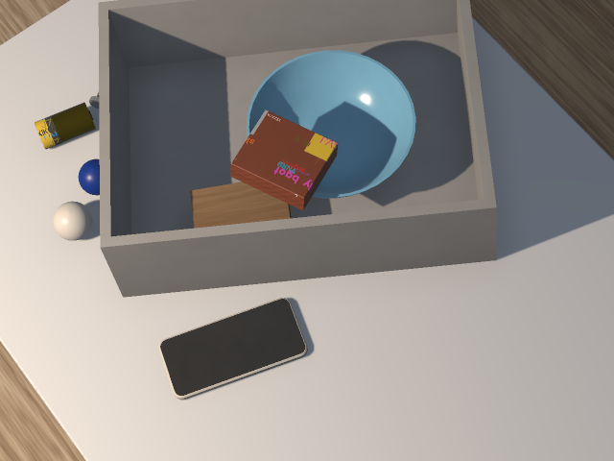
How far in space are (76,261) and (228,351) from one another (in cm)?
20.7

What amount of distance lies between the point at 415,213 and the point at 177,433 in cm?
33.4

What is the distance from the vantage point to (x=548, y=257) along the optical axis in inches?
70.16

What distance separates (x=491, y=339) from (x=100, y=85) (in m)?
0.491

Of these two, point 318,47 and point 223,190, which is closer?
point 223,190

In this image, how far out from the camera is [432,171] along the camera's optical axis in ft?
6.034

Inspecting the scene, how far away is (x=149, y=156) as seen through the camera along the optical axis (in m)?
1.883

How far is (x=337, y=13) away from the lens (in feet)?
6.134

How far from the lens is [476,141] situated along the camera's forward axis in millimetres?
1730

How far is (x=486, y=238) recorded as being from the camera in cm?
174.0

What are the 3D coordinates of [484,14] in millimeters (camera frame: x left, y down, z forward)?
(-253, -307, 2411)

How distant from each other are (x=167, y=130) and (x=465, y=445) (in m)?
0.497

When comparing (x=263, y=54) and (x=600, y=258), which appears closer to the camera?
(x=600, y=258)

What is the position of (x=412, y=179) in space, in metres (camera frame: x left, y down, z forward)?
(-0.114, -0.056, 1.837)

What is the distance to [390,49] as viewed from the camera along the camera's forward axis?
1.916m

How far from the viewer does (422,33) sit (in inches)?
75.35

